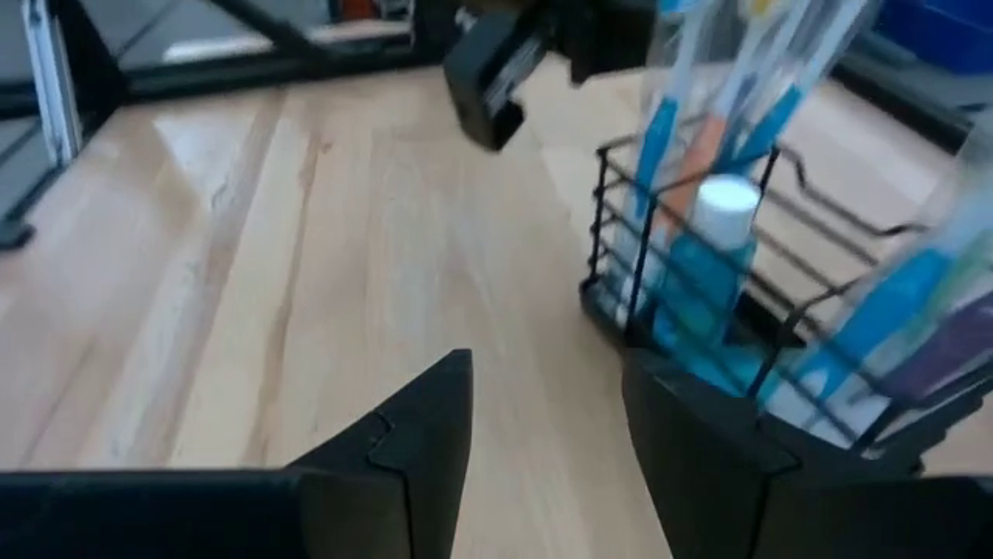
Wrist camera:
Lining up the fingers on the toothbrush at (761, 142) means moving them four inches to the right and one inch up.
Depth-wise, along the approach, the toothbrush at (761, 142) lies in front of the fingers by five inches.
